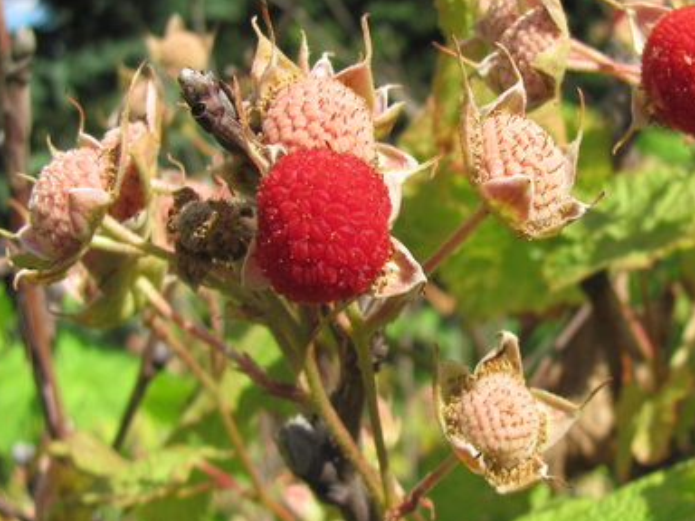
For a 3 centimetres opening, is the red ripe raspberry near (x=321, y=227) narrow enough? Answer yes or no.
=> yes
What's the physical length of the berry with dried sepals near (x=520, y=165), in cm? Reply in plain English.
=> A ruler laid along the berry with dried sepals near (x=520, y=165) would read about 1.8 centimetres.
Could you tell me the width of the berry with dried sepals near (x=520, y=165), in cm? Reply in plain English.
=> The estimated width of the berry with dried sepals near (x=520, y=165) is 1.2 centimetres.
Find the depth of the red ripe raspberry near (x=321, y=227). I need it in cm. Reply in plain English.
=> The distance from the camera to the red ripe raspberry near (x=321, y=227) is 14.3 centimetres.
